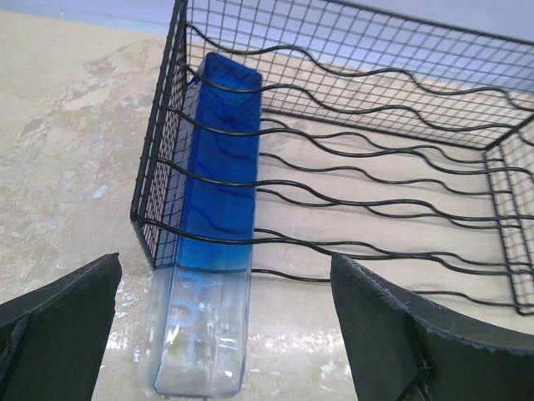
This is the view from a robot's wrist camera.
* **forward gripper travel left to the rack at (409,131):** 267 millimetres.
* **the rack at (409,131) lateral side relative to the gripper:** Right.
